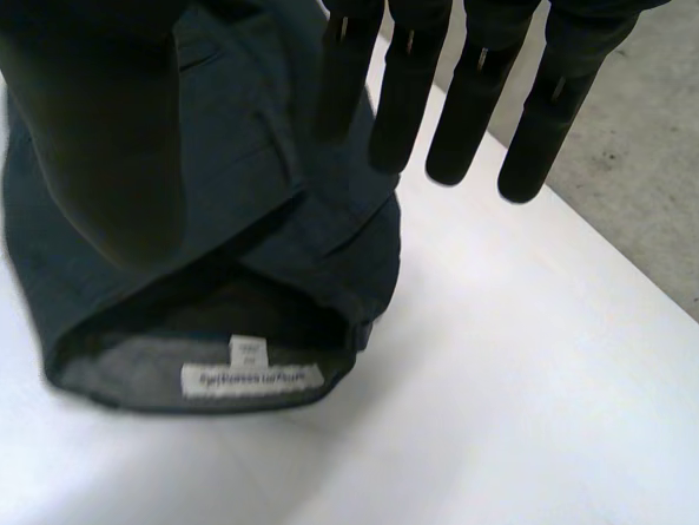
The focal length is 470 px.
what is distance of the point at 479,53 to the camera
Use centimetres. 12.5
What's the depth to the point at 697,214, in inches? 20.6
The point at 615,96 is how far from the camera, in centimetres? 53.9
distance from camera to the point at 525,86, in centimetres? 60.0
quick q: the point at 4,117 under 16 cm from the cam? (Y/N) N
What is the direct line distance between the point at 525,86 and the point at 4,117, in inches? 22.2
